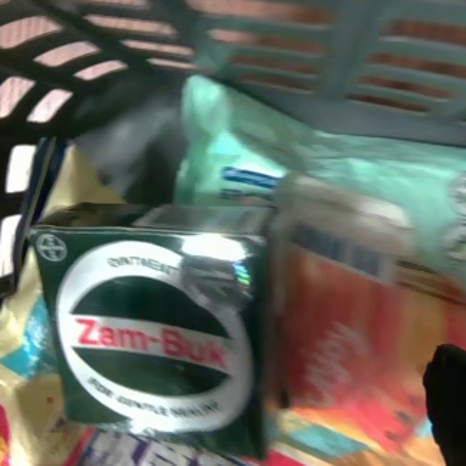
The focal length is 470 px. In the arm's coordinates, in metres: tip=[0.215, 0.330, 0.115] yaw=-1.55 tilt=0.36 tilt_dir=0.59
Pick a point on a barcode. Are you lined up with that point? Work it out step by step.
Barcode: pixel (364, 260)
Where the gripper would land: (210, 334)
Error right in the picture ≈ 0.039 m
Error up in the picture ≈ 0.015 m
Picture right, in the arm's axes = (cos(yaw), sin(yaw)) = (cos(-1.55), sin(-1.55)) = (0.021, -1.000)
Picture up, in the arm's axes = (-sin(yaw), cos(yaw)) = (1.000, 0.021)
Move = error right × picture right + error up × picture up = 0.039 × (0.021, -1.000) + 0.015 × (1.000, 0.021) = (0.016, -0.039) m
Goal = tip + move = (0.215, 0.330) + (0.016, -0.039) = (0.231, 0.291) m
Length of the move = √(0.016² + (-0.039)²) = 0.042 m
Lined up (within 0.02 m)? 0.042 ≥ 0.02, so no
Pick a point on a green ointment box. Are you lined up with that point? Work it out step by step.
Green ointment box: pixel (155, 270)
Where the gripper would land: (210, 334)
Error right in the picture ≈ -0.014 m
Error up in the picture ≈ 0.015 m
Picture right, in the arm's axes = (cos(yaw), sin(yaw)) = (cos(-1.55), sin(-1.55)) = (0.021, -1.000)
Picture up, in the arm's axes = (-sin(yaw), cos(yaw)) = (1.000, 0.021)
Move = error right × picture right + error up × picture up = -0.014 × (0.021, -1.000) + 0.015 × (1.000, 0.021) = (0.015, 0.014) m
Goal = tip + move = (0.215, 0.330) + (0.015, 0.014) = (0.230, 0.344) m
Length of the move = √(0.015² + 0.014²) = 0.021 m
Lined up (within 0.02 m)? 0.021 ≥ 0.02, so no
